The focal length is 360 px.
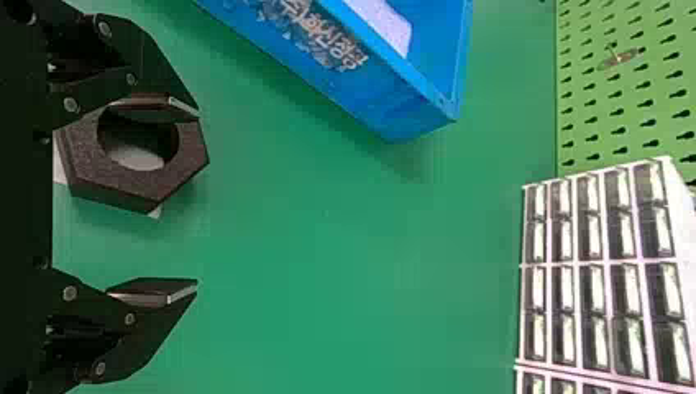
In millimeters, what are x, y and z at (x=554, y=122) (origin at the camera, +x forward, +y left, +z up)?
(865, -502, 192)

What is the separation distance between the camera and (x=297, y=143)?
385 mm

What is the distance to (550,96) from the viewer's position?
881 mm

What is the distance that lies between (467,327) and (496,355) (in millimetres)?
87

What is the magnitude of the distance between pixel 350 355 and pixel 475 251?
280 millimetres

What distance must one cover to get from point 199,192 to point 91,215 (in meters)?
0.08

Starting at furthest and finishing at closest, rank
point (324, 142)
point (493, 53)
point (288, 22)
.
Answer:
point (493, 53), point (324, 142), point (288, 22)

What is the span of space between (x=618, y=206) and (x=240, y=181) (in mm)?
567

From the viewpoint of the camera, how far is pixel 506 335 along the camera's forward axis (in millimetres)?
575

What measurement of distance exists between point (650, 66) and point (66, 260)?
103.9cm

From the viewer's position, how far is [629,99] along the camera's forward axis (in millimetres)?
759

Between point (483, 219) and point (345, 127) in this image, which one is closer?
point (345, 127)

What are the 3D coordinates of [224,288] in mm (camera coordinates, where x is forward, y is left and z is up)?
(308, 110, -77)

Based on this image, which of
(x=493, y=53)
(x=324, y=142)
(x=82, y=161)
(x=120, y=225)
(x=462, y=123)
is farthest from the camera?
(x=493, y=53)

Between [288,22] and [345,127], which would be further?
[345,127]

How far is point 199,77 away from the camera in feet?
1.08

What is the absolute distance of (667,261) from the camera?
18.72 inches

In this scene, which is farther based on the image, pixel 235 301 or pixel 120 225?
pixel 235 301

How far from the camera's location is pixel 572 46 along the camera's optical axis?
3.055 feet

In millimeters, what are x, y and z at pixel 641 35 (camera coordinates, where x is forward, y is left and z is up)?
(801, -666, 378)

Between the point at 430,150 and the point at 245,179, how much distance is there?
0.30m

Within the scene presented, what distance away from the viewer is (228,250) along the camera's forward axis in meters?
0.32

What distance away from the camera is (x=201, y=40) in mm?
336
